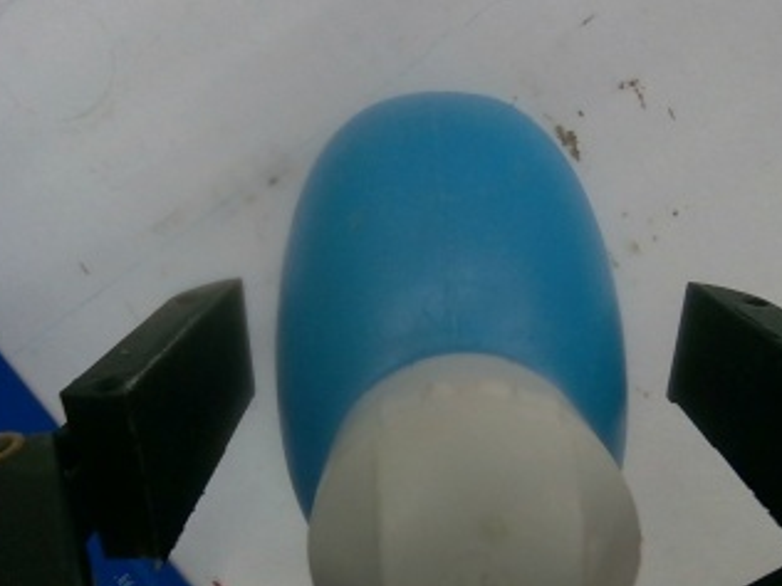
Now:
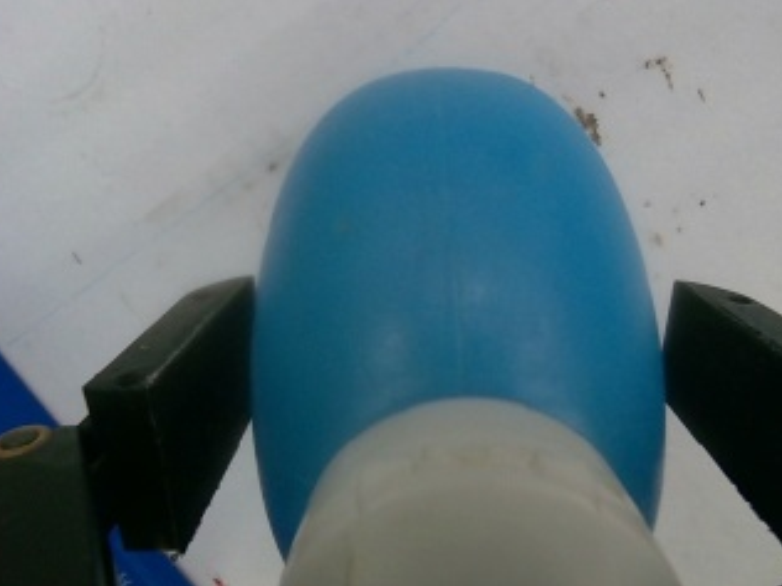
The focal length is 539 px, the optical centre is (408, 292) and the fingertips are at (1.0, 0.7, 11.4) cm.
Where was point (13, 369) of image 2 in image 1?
[19, 376]
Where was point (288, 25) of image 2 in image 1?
[287, 50]
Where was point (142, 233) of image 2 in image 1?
[147, 244]
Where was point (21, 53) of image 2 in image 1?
[34, 74]
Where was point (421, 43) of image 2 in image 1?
[412, 66]
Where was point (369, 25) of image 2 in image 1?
[364, 51]
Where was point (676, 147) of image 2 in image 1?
[650, 161]
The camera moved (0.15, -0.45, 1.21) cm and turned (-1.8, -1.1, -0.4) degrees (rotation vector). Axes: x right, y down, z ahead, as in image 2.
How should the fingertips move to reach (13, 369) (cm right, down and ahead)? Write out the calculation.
Same point in image 1: (19, 376)
Lens distortion: small
Corrected for the turn = (19, 376) rotated by (1.8, 1.1, 0.4) degrees = (36, 355)
Shift in x = 36 − 13 = 23 px
Pixels from centre = 36 − 408 = -372 px
Depth = (focal length × move right − pixels from centre × move ahead) / shift = (539 × 0.15 − (-372) × 1.21) / 23 = (80.85 − (-450.12)) / 23 = 530.97 / 23 = 23.1 cm
Right of the camera ≈ -17.1 cm
Down from the camera ≈ 3.4 cm
From the fingertips = (right, down, depth) − fingertips = (-17.1, 3.4, 23.1) − (1.0, 0.7, 11.4) = (-18.1, 2.7, 11.7) cm
Between the fingers? no
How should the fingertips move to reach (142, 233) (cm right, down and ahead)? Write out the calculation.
Same point in image 1: (147, 244)
Lens distortion: small
Corrected for the turn = (147, 244) rotated by (1.8, 1.1, 0.4) degrees = (159, 226)
Shift in x = 159 − 142 = 17 px
Pixels from centre = 159 − 408 = -249 px
Depth = (focal length × move right − pixels from centre × move ahead) / shift = (539 × 0.15 − (-249) × 1.21) / 17 = (80.85 − (-301.29)) / 17 = 382.14 / 17 = 22.5 cm
Right of the camera = (x − centre x) × depth / focal length = (142 − 408) × 22.5 / 539 = -11.1 cm
Down from the camera = (y − centre y) × depth / focal length = (233 − 292) × 22.5 / 539 = -2.5 cm
From the fingertips = (right, down, depth) − fingertips = (-11.1, -2.5, 22.5) − (1.0, 0.7, 11.4) = (-12.1, -3.2, 11.1) cm
Between the fingers? no
